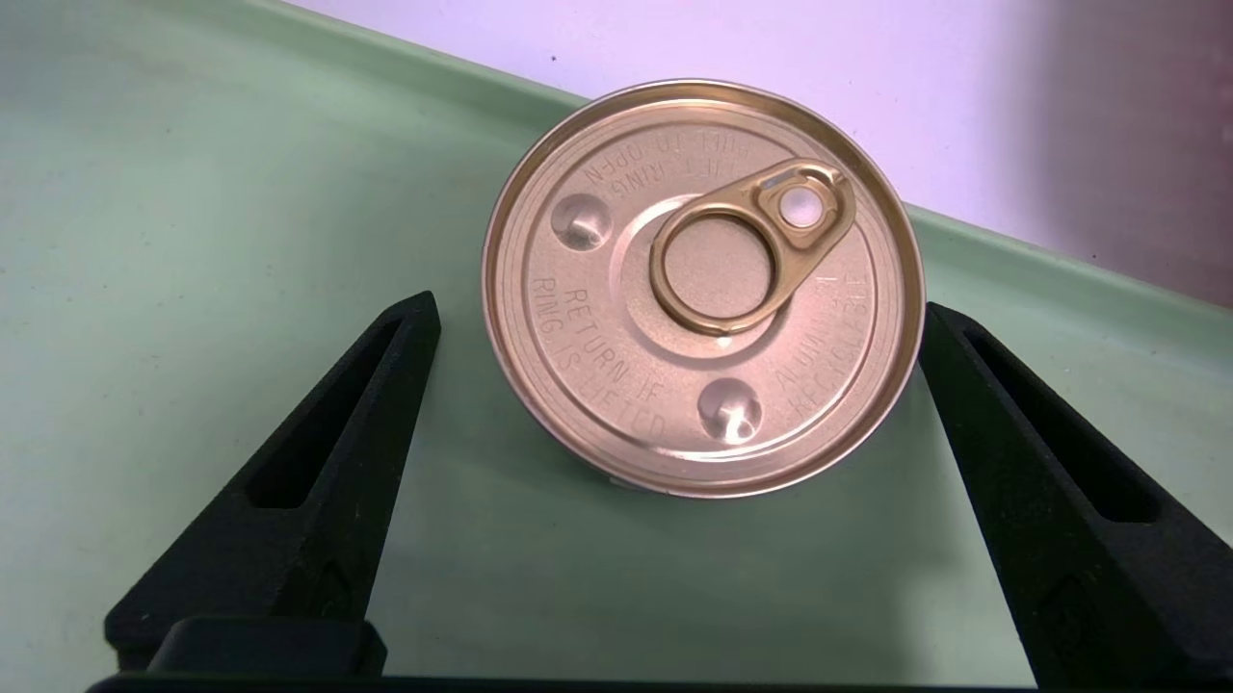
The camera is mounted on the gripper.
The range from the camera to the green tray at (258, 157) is 13.4 centimetres.
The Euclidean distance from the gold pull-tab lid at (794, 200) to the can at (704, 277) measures 2.0 centimetres.
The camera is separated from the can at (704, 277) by 9.6 centimetres.
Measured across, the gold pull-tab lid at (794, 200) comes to 2.0 centimetres.
